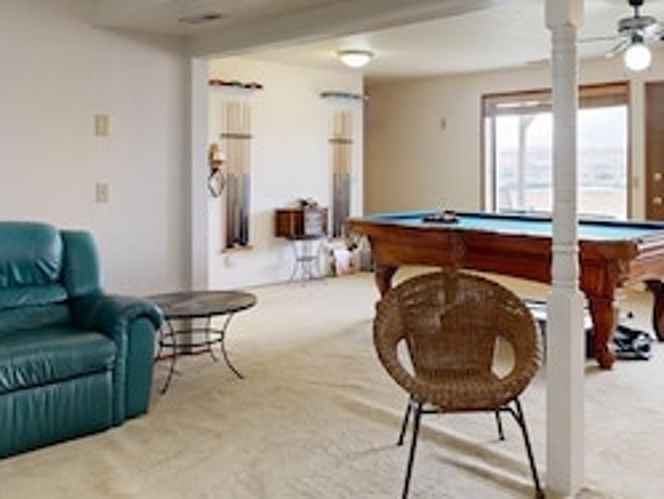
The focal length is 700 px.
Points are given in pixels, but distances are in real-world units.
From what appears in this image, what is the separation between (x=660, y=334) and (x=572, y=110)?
2753 mm

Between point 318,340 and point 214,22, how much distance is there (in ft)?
7.65

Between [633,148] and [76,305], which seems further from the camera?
[633,148]

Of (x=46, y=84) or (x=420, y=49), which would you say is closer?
(x=46, y=84)

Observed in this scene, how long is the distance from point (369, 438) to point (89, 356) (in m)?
1.37

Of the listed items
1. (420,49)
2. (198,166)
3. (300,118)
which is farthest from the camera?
(300,118)

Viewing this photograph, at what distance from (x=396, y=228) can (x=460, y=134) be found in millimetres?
3298

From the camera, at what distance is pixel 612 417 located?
3498 mm

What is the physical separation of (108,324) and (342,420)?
1.27 metres

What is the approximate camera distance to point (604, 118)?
697cm

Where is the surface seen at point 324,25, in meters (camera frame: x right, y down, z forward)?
(-0.03, -1.27, 3.84)

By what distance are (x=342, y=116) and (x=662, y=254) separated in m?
4.63

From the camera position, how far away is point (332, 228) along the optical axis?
320 inches

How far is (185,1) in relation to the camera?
3.69m

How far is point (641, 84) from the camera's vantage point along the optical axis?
21.1 feet

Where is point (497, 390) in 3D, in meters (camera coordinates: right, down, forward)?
(0.65, 0.53, 2.71)

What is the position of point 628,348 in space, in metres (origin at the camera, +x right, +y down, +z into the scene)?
(1.98, 0.64, 4.55)

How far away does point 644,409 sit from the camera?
3578 mm

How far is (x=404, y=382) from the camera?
2.77 metres

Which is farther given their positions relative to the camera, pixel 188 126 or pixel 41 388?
pixel 188 126

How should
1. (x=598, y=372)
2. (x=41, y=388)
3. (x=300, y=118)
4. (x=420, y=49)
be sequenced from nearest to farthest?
(x=41, y=388) → (x=598, y=372) → (x=420, y=49) → (x=300, y=118)

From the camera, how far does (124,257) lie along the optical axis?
15.8 ft

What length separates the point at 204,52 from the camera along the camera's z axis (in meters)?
4.78
